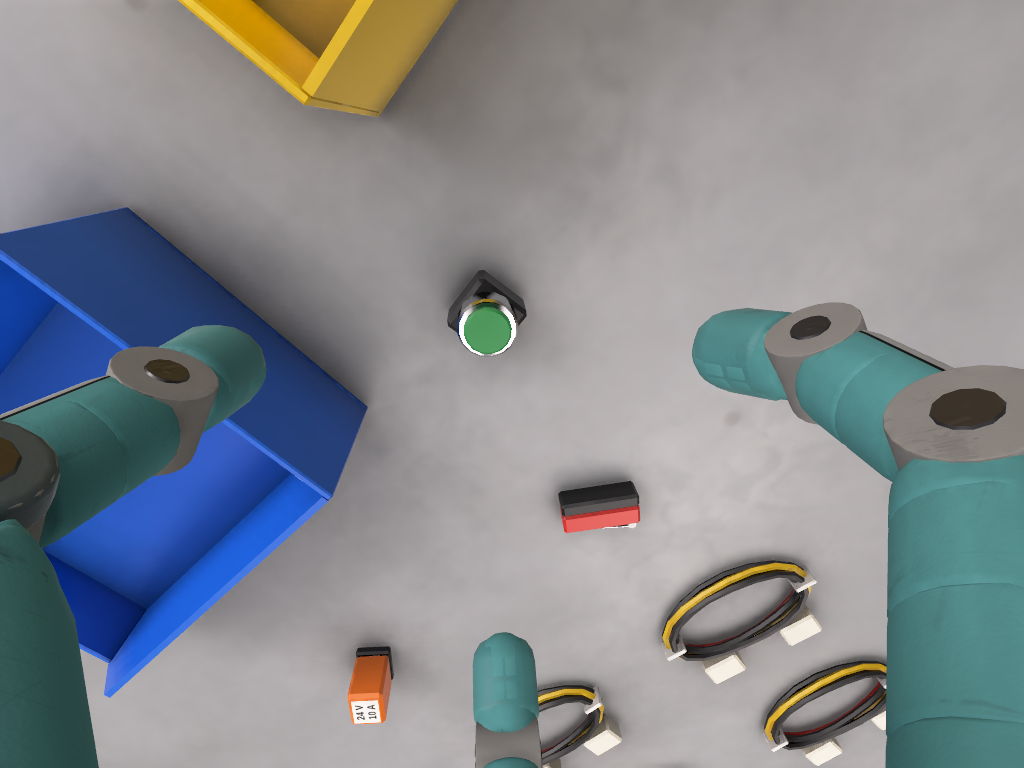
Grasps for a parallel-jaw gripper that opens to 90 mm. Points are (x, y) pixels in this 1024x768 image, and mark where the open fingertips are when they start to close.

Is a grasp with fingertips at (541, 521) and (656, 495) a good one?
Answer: Yes

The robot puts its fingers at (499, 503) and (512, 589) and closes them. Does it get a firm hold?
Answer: No

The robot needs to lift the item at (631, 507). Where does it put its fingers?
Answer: [[525, 505], [666, 498]]

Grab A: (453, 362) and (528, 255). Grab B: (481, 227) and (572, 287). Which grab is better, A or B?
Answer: A

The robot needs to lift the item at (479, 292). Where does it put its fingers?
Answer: [[443, 278], [527, 340]]

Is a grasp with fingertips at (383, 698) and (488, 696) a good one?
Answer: No

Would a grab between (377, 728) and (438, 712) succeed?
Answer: No

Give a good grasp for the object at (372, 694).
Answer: [[340, 672], [408, 667]]

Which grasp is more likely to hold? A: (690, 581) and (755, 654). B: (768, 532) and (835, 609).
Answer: A

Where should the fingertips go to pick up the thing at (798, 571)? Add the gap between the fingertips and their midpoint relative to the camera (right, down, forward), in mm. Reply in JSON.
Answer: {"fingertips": [[721, 567], [751, 657]], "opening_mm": 90, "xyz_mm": [150, 153, 368]}

